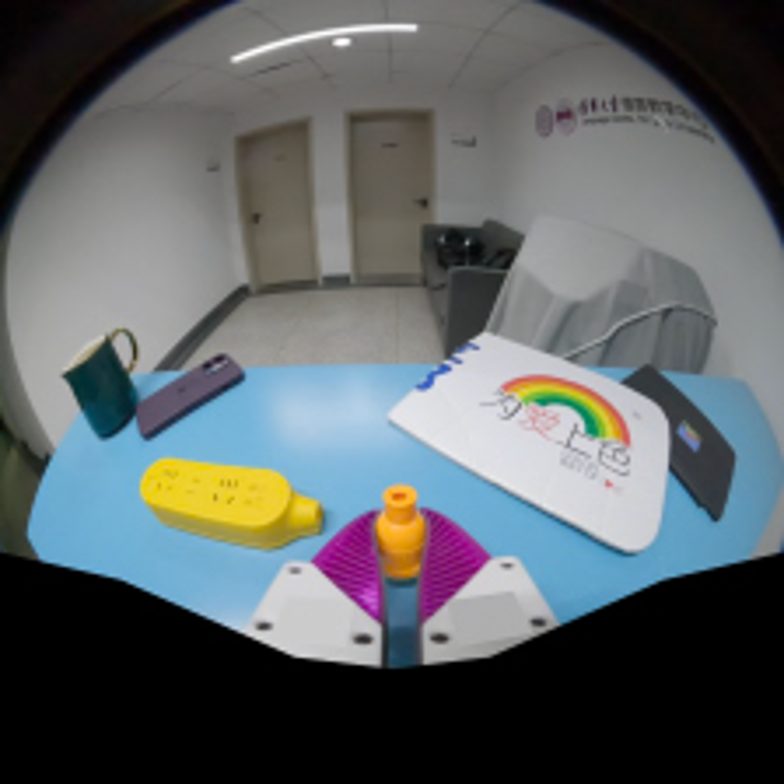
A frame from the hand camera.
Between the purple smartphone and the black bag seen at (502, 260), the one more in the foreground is the purple smartphone.
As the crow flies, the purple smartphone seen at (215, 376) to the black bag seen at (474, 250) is 94 inches.
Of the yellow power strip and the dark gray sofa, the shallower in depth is the yellow power strip.
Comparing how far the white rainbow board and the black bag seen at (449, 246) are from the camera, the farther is the black bag.
